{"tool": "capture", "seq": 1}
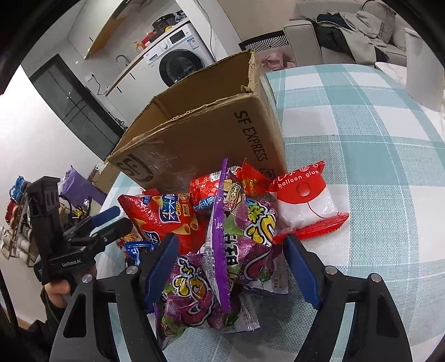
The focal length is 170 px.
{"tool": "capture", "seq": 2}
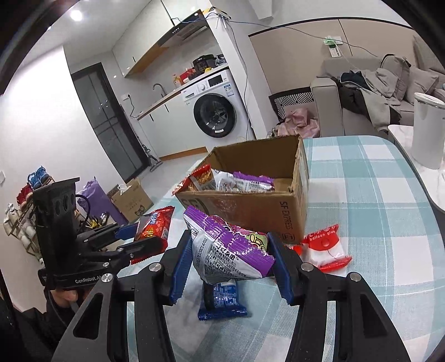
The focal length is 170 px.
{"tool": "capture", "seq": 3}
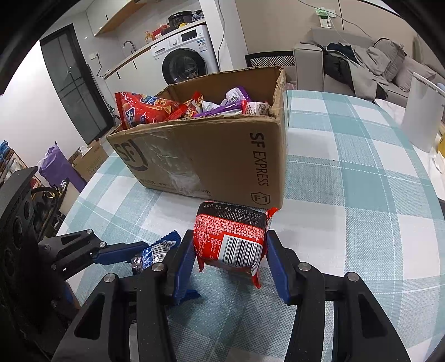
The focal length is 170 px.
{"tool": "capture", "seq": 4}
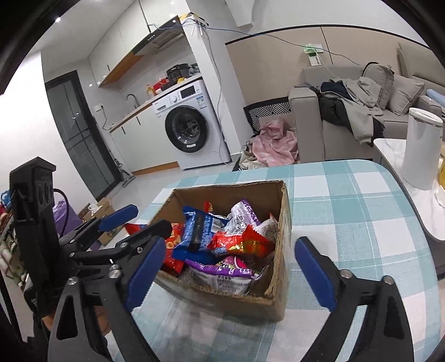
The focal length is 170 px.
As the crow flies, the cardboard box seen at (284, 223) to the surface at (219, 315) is 16.0 centimetres.
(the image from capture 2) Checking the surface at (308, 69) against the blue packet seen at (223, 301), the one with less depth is the blue packet seen at (223, 301).
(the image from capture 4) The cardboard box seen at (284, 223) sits 17.0 centimetres from the camera.
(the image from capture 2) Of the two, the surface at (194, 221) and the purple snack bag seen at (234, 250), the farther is the surface at (194, 221).
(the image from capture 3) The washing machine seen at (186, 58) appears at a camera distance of 124.4 centimetres.
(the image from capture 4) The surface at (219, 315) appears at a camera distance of 19.6 centimetres.
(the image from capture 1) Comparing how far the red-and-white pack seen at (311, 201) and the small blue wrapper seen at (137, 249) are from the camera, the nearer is the red-and-white pack.
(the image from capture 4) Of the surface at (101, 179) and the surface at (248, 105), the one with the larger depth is the surface at (101, 179).
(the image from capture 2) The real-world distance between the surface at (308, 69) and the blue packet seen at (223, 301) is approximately 220.3 centimetres.
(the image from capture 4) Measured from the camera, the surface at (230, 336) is 16.5 centimetres away.
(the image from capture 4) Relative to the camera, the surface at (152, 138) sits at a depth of 202.0 centimetres.
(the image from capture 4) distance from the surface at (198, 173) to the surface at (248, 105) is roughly 102.1 centimetres
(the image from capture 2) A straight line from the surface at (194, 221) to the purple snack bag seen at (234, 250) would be 3.7 centimetres long.
